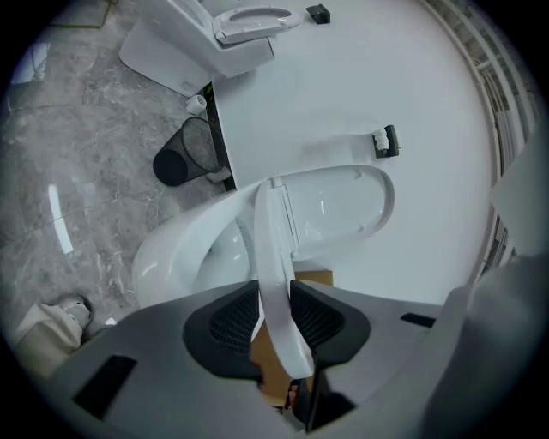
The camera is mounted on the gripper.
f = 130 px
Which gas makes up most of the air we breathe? Nitrogen
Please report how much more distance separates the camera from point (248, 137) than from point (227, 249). 0.265 m
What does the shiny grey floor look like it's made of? Polished marble or marble-look tile
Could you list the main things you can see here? Toilets, a dark waste bin, toilet paper, a wall, a tiled floor, gripper fingers, a shoe
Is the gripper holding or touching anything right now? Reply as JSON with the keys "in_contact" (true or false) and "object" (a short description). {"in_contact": true, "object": "white toilet seat or lid"}
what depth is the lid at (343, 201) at 0.524 m
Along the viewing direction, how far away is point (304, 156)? 0.710 m
